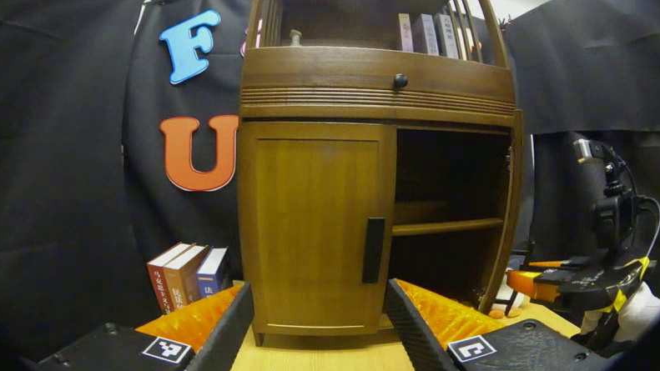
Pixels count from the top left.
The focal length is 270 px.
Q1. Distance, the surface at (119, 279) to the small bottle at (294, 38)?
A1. about 1.132 m

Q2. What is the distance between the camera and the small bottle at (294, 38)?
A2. about 0.747 m

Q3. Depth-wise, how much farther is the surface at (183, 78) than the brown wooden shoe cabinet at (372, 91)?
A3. about 0.372 m

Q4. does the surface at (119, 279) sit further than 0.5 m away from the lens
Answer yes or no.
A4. yes

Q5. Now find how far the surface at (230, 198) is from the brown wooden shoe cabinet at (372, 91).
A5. about 0.666 m

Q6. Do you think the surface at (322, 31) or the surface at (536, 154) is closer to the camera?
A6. the surface at (322, 31)

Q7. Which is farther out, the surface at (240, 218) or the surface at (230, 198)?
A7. the surface at (230, 198)

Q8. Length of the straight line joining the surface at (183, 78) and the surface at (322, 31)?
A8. about 0.544 m

